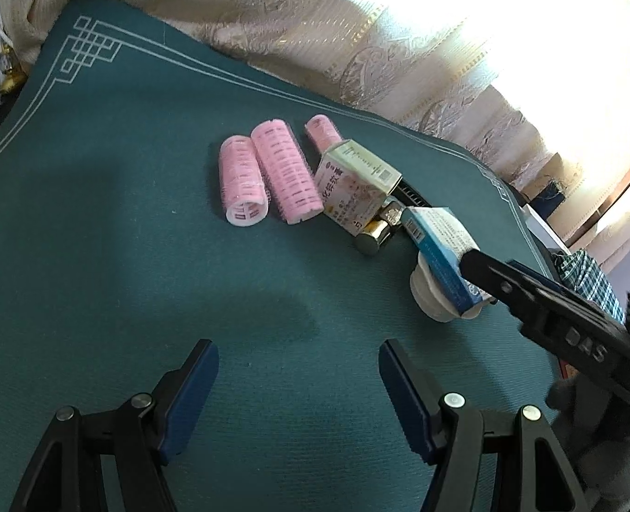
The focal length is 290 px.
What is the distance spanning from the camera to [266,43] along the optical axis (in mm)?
280

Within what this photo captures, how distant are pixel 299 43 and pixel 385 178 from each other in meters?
0.235

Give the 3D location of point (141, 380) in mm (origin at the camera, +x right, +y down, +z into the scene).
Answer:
(-78, 56, 102)

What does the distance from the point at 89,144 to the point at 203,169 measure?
111mm

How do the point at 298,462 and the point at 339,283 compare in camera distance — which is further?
the point at 339,283

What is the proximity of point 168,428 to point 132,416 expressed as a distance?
0.012 metres

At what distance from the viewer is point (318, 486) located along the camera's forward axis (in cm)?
10.1

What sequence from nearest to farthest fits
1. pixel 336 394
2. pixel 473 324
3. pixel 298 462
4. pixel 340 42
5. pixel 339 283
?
pixel 298 462 → pixel 336 394 → pixel 339 283 → pixel 473 324 → pixel 340 42

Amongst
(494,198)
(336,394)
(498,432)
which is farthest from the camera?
(494,198)

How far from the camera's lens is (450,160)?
41.2 centimetres

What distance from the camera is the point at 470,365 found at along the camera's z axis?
0.180 metres

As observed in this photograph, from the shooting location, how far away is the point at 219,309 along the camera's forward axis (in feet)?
0.456

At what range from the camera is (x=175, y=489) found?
0.256 ft

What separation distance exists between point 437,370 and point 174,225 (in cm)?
19.4

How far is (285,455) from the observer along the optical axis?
10.6 cm

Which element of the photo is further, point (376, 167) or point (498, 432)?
point (376, 167)

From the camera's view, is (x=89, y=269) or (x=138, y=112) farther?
(x=138, y=112)

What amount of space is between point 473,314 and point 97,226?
0.255 meters

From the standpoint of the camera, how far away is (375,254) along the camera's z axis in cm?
20.8

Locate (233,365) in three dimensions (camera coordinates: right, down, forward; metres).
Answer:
(-0.039, 0.052, 0.125)

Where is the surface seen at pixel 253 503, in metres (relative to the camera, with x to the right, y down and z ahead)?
(-0.025, 0.107, 0.087)

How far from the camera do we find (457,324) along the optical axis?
199 mm

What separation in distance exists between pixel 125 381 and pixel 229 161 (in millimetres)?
146
